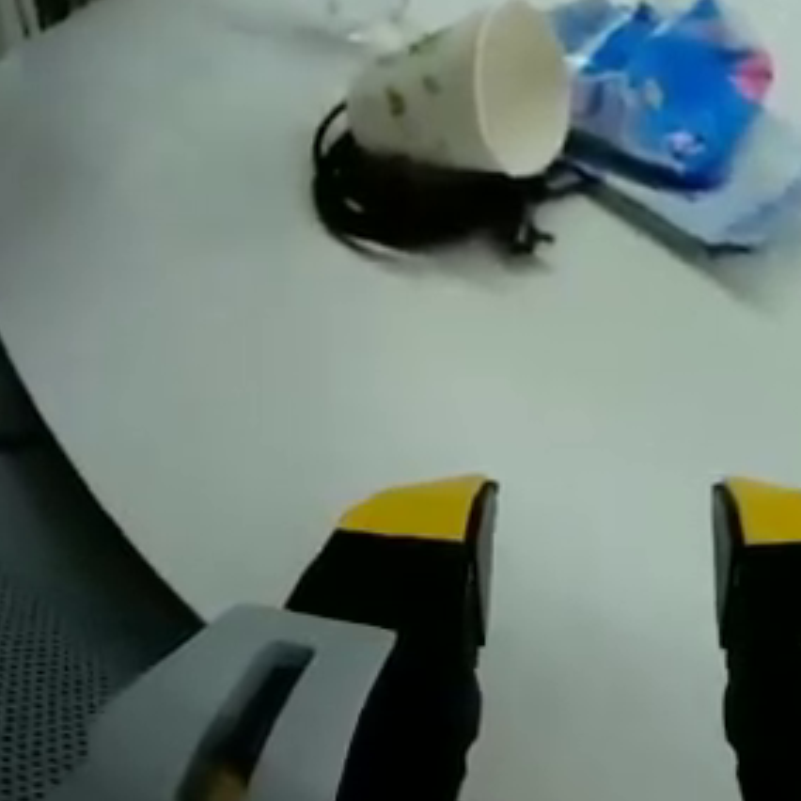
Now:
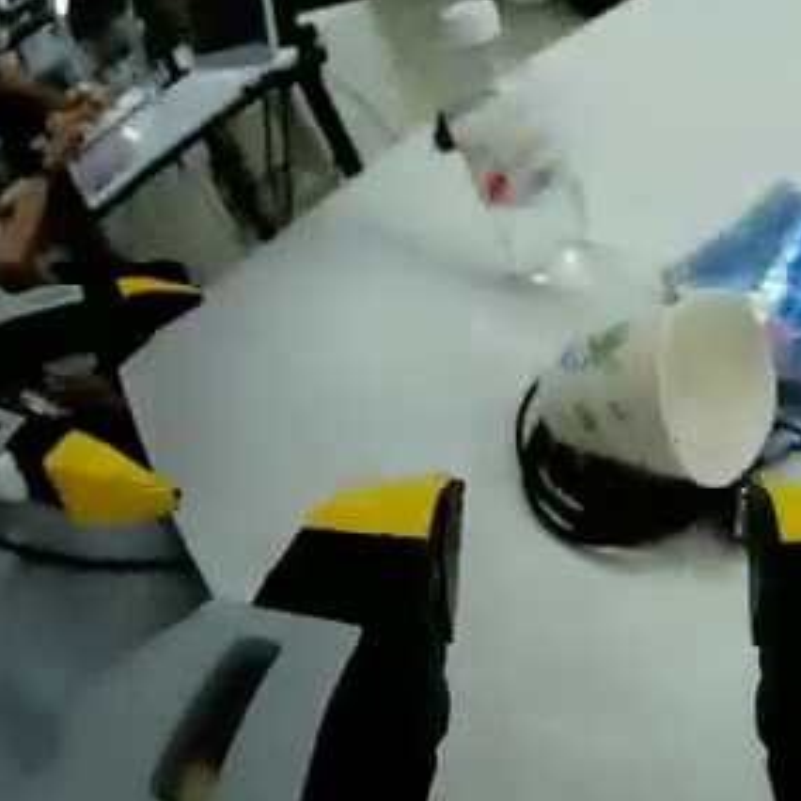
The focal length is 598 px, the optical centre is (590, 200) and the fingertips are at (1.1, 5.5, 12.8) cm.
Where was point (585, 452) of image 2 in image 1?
[381, 156]
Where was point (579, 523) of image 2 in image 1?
[360, 222]
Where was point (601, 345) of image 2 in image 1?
[420, 44]
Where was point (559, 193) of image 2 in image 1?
out of view
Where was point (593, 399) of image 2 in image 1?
[406, 79]
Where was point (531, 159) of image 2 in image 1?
out of view
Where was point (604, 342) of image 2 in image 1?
[423, 42]
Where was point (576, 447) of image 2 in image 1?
[375, 150]
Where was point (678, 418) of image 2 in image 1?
[486, 96]
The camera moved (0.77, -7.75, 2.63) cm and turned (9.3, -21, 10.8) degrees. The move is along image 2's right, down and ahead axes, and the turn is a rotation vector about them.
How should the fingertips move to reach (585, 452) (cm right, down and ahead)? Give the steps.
Match in image 1: (381, 156)
Lens distortion: too large to triangulate
Depth ≈ 23.2 cm
Right of the camera ≈ -0.2 cm
Down from the camera ≈ 10.4 cm
Offset = (right, down, depth) − fingertips = (-0.2, 10.4, 23.2) − (1.1, 5.5, 12.8) = (-1.3, 4.9, 10.4) cm
Between the fingers? no
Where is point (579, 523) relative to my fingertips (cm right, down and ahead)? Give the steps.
Match in image 1: (360, 222)
Lens distortion: too large to triangulate
Depth ≈ 22.8 cm
Right of the camera ≈ -0.5 cm
Down from the camera ≈ 13.7 cm
Offset = (right, down, depth) − fingertips = (-0.5, 13.7, 22.8) − (1.1, 5.5, 12.8) = (-1.6, 8.2, 10.0) cm
Between the fingers? no
